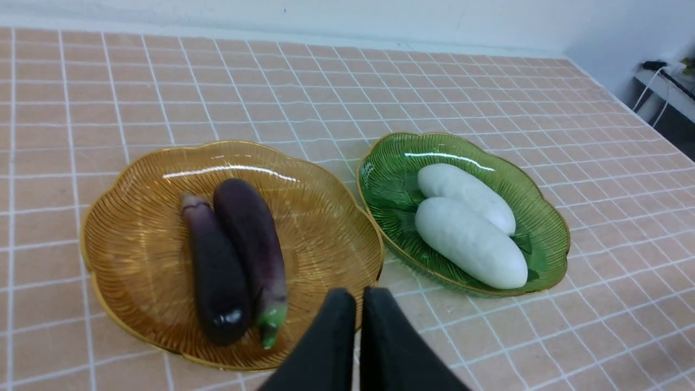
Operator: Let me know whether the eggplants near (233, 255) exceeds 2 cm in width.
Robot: Yes
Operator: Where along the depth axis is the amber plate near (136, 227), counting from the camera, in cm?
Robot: 42.9 cm
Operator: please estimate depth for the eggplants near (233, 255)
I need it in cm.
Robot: 40.8 cm
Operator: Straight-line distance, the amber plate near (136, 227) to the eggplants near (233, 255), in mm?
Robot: 94 mm
